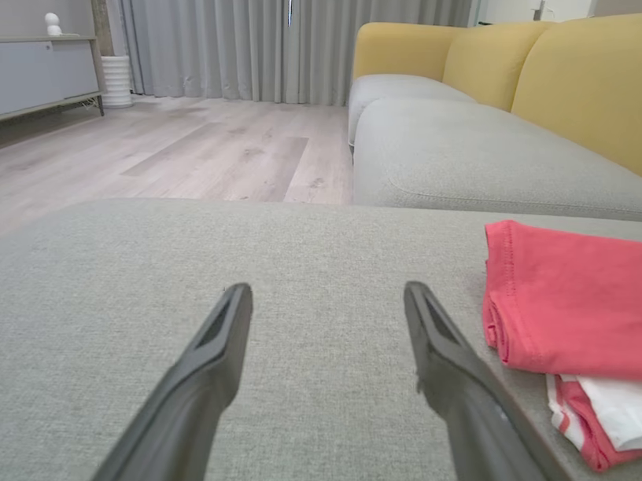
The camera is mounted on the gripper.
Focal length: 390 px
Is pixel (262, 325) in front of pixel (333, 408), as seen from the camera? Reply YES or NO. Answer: NO
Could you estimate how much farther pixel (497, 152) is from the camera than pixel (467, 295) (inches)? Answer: Depth difference is 18.1 inches.
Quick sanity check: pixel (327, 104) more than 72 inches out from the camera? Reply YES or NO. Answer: YES
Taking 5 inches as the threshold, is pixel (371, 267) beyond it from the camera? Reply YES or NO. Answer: YES
